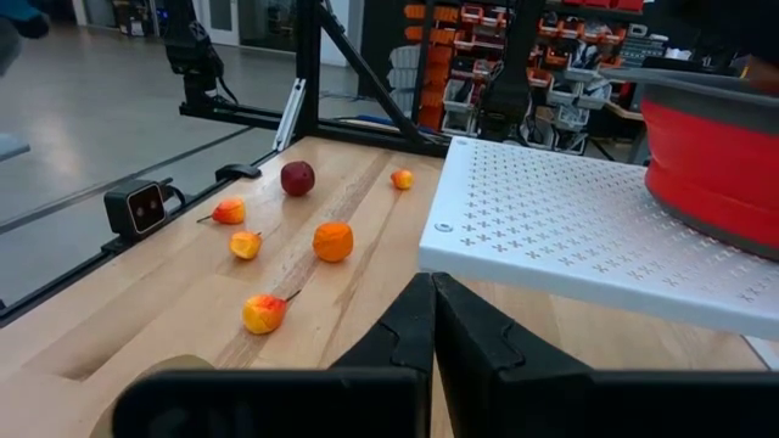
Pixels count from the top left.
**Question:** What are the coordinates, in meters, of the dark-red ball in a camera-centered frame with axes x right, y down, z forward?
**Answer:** (-0.124, -0.057, 0.526)

